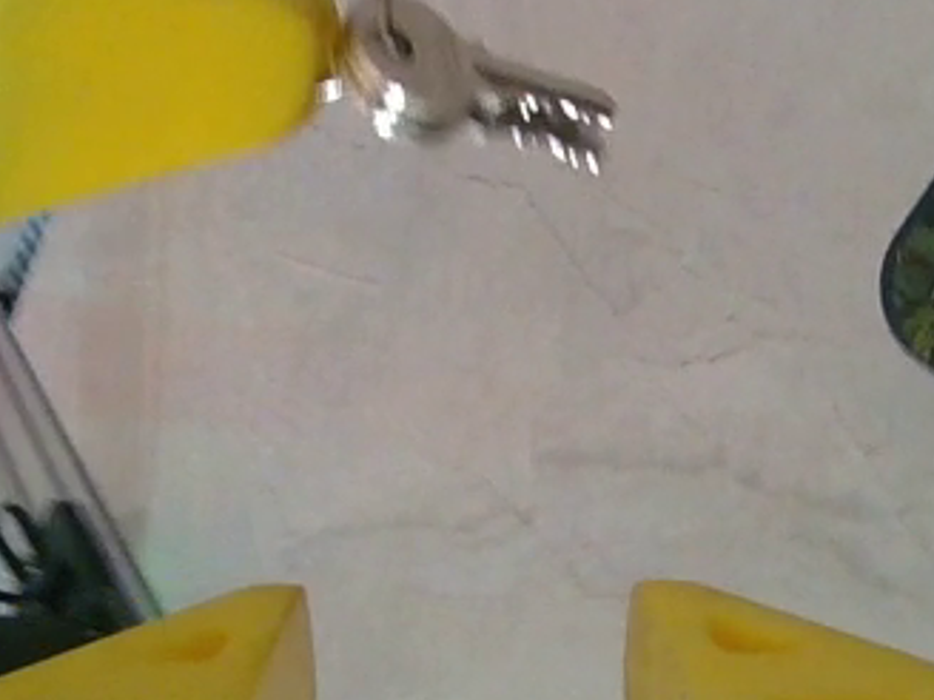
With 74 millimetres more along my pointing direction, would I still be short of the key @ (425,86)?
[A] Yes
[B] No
[B]
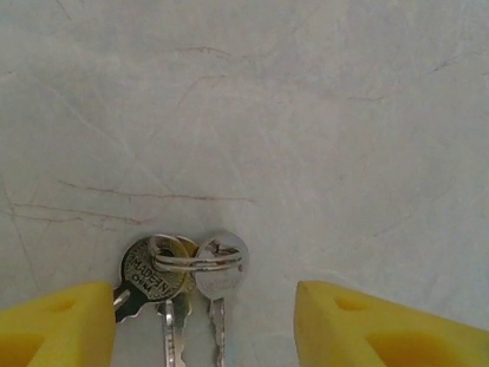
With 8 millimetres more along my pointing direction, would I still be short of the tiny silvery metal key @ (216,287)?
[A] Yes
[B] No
[A]
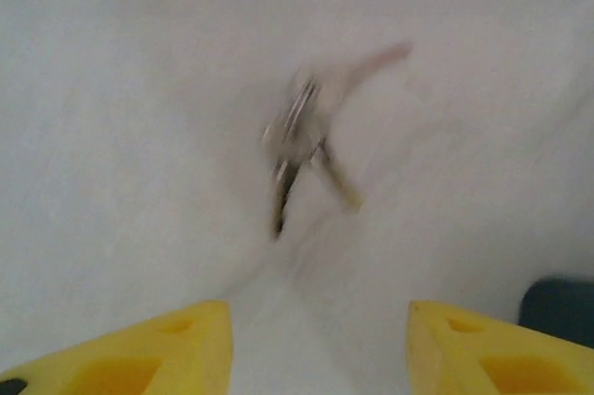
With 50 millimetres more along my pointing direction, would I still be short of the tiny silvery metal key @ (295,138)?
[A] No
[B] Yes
[B]
